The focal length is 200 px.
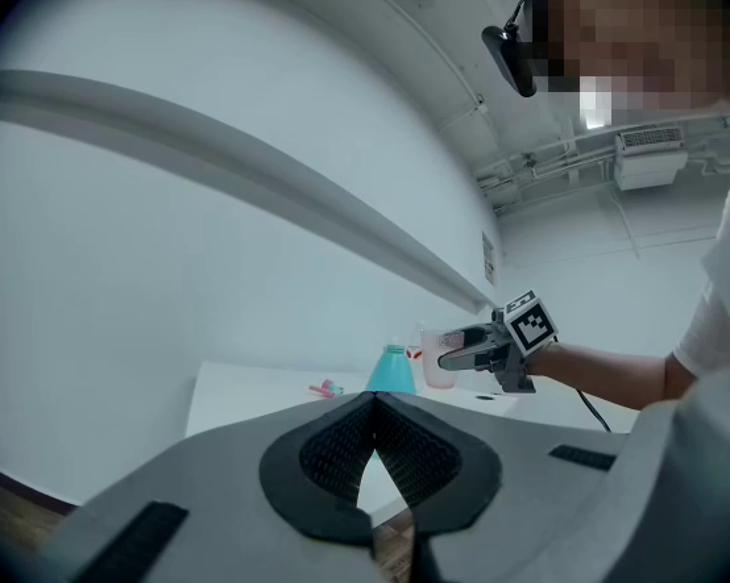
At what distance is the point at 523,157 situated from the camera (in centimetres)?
162.7

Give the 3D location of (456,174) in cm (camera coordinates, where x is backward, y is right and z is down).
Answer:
(-175.7, 92.4, -120.6)

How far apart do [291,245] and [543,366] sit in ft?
2.760

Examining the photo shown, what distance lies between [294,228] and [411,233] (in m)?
0.610

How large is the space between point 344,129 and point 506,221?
3.074 meters

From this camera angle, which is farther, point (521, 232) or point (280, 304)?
point (521, 232)

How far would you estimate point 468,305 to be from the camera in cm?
186.1

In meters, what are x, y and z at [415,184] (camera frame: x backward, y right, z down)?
(-1.161, 0.318, -0.682)

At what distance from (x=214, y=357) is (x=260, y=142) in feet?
2.437

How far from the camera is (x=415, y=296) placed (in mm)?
1263

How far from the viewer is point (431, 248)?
1172 mm

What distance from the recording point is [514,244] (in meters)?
2.546

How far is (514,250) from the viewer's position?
252.3 cm

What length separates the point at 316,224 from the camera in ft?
2.783

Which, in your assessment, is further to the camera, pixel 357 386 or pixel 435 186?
pixel 435 186

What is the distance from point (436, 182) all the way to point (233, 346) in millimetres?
1644

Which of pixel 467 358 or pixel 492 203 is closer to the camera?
pixel 467 358

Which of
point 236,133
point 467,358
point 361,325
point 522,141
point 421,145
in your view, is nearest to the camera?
point 467,358

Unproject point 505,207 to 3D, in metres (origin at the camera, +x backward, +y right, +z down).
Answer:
(-2.669, 2.247, -1.380)

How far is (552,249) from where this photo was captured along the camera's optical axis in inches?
82.61

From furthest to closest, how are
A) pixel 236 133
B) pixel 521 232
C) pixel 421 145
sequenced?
pixel 521 232
pixel 421 145
pixel 236 133

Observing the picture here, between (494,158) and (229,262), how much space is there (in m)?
2.946

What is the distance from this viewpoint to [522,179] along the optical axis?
2.111 metres
